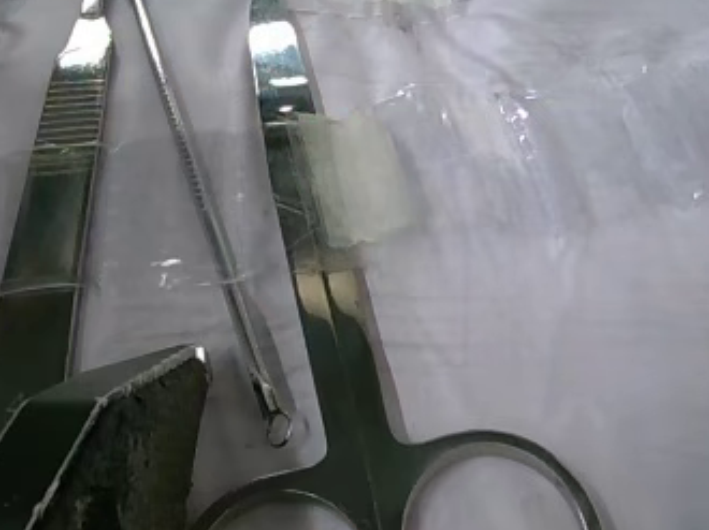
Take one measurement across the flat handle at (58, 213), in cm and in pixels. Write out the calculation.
Actual size: about 1.0 cm
Opposite edges: (20, 205), (89, 221)
Apparent size = sqrt((89 - 20)^2 + (221 - 205)^2) = 71 px
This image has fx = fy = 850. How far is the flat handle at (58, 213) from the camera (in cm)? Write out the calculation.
Distance = focal length * actual size / apparent size = 850 * 1.0 / 71 = 12.0 cm
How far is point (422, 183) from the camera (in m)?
0.124
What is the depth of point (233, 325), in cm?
10.9
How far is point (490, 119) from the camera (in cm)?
13.2
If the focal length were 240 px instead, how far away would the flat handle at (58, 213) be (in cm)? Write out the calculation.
Distance = focal length * actual size / apparent size = 240 * 1.0 / 71 = 3.4 cm
